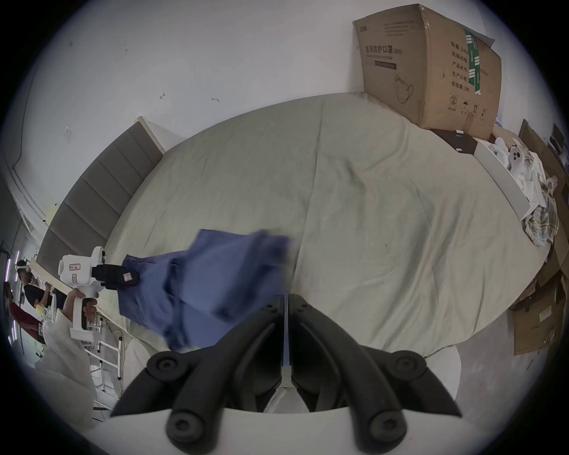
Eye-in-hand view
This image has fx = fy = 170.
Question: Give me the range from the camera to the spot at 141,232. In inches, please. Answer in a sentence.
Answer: In this image, the depth of the spot at 141,232 is roughly 17.3in.

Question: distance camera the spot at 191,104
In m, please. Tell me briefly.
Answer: The camera is separated from the spot at 191,104 by 0.798m.

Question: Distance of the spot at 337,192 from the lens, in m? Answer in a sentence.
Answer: The distance from the camera to the spot at 337,192 is 0.314m.

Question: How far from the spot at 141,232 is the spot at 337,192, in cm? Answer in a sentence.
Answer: In the real scene, the spot at 337,192 and the spot at 141,232 are separated by 60.8cm, point to point.

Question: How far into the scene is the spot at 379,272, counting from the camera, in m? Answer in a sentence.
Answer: From where the picture was taken, the spot at 379,272 is about 0.212m away.

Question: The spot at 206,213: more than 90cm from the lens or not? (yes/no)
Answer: No

